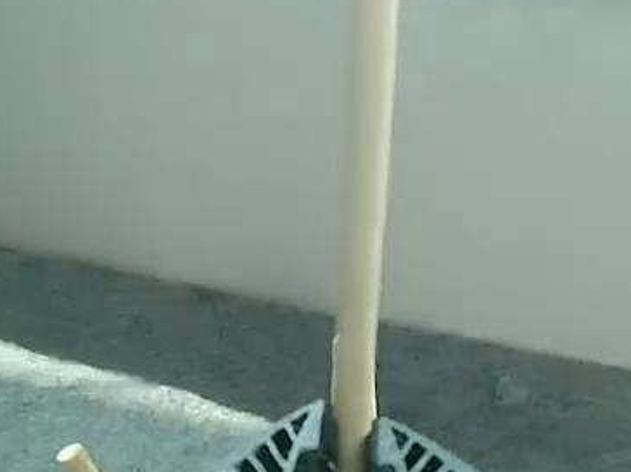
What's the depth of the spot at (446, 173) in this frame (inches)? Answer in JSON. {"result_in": 16.4}
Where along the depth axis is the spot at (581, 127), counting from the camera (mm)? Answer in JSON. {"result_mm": 377}
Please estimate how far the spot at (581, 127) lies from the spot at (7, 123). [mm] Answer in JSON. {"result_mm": 346}
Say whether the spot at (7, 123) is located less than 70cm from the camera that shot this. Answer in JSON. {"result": true}
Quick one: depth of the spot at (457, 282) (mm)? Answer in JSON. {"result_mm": 448}
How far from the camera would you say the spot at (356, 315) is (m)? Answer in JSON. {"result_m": 0.120}
